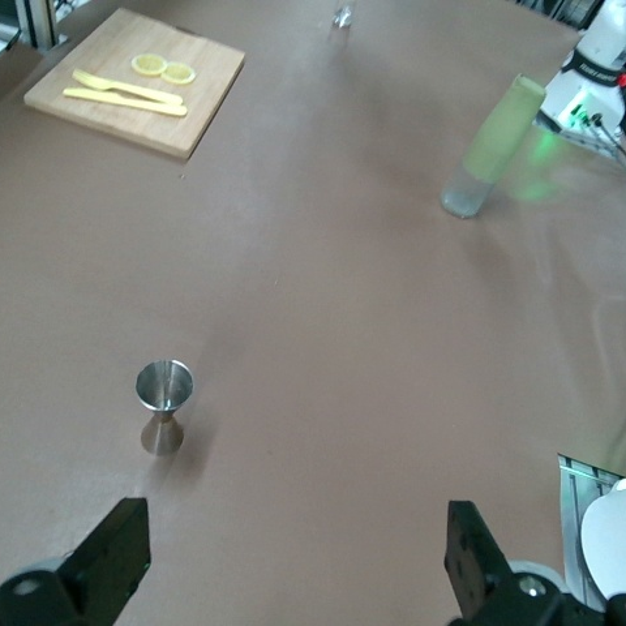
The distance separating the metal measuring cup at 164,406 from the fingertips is 300 millimeters.
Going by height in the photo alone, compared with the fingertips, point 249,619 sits lower.
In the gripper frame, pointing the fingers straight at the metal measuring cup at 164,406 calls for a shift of 134 millimeters to the left and 37 millimeters down.
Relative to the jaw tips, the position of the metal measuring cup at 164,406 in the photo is higher.
